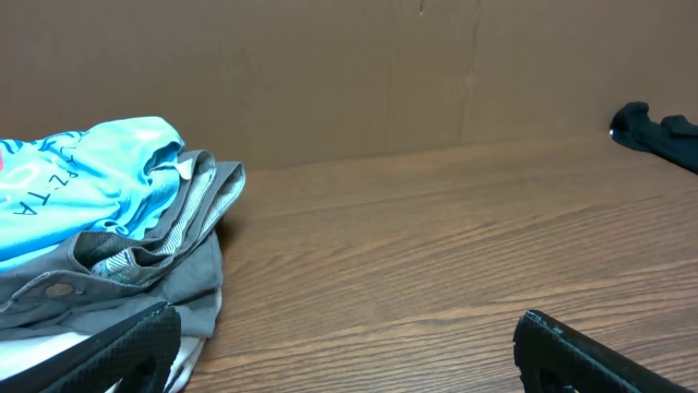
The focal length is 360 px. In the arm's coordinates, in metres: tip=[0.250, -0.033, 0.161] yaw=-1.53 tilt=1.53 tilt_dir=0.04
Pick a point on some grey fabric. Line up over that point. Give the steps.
Grey fabric: at (59, 299)
Going straight down, the gripper lands: below the image
Error right in the image ≈ -0.201 m
Error up in the image ≈ 0.109 m
Image right, in the arm's axes = (cos(yaw), sin(yaw)) = (cos(-1.53), sin(-1.53)) = (0.041, -0.999)
Image up, in the arm's axes = (-sin(yaw), cos(yaw)) = (0.999, 0.041)
Move = error right * image right + error up * image up = -0.201 * (0.041, -0.999) + 0.109 * (0.999, 0.041) = (0.101, 0.205) m
New position = tip + move = (0.250, -0.033) + (0.101, 0.205) = (0.351, 0.172) m
Length of the move = sqrt(0.101^2 + 0.205^2) = 0.229 m
Lined up to begin with (within 0.02 m)? 0.229 >= 0.02, so no
